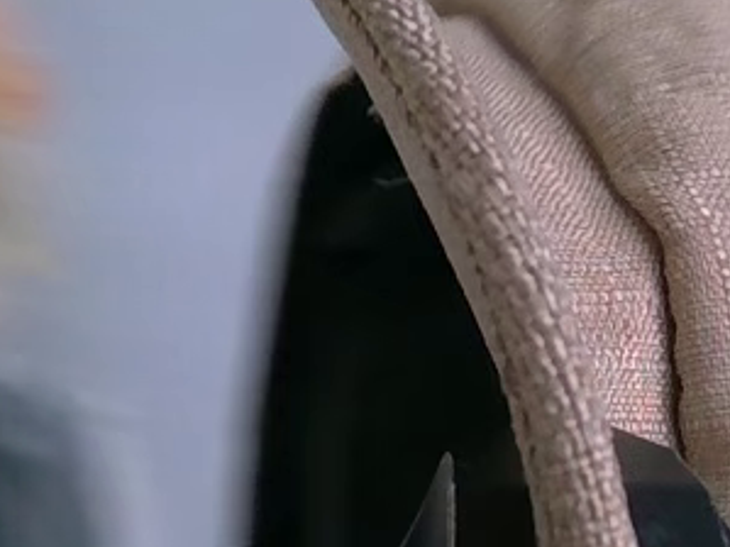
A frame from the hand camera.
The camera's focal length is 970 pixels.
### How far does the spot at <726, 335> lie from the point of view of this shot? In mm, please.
About 100 millimeters.

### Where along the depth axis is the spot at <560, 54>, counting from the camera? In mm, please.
Depth: 120 millimeters.

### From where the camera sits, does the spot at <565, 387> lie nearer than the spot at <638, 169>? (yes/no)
yes

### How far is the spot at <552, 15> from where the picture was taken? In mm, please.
Estimated at 126 millimeters.

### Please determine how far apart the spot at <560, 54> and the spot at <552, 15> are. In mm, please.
8 millimeters or so.

